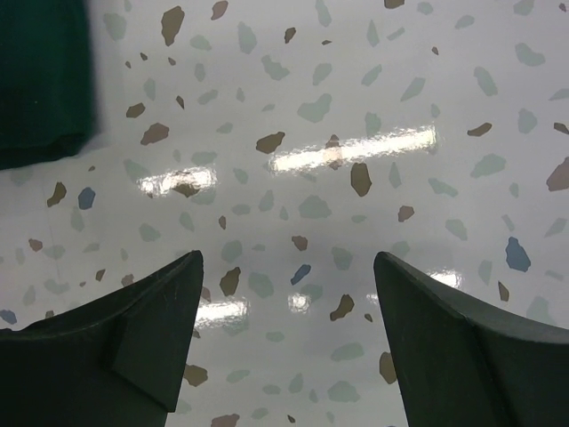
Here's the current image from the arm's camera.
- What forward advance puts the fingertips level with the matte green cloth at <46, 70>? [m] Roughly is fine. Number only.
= 0.12
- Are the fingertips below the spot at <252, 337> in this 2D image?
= no
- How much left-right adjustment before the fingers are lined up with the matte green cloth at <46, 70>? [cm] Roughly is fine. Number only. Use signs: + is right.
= -14
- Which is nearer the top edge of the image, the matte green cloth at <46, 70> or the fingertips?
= the matte green cloth at <46, 70>
